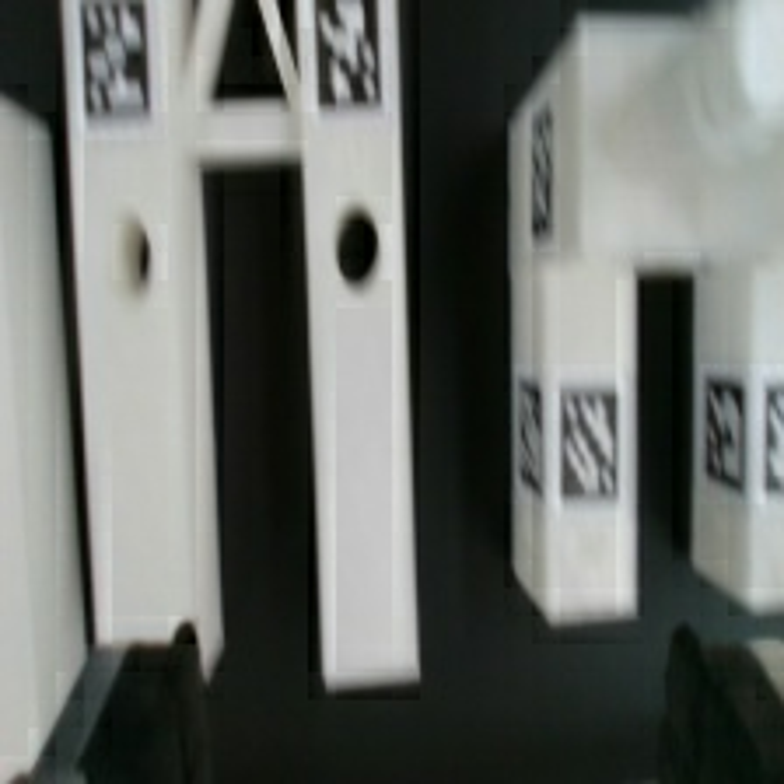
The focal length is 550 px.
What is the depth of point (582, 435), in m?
0.174
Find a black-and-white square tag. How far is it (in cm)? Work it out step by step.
Position in the image: (589, 418)
Endpoints: (561, 444), (617, 444)
Size in the image = 617 − 561 = 56 px
True size ≈ 1.8 cm
Distance from the camera = focal length × true size / size in the image = 550 × 1.8 / 56 = 17.7 cm
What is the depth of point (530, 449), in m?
0.187
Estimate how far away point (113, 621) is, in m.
0.169
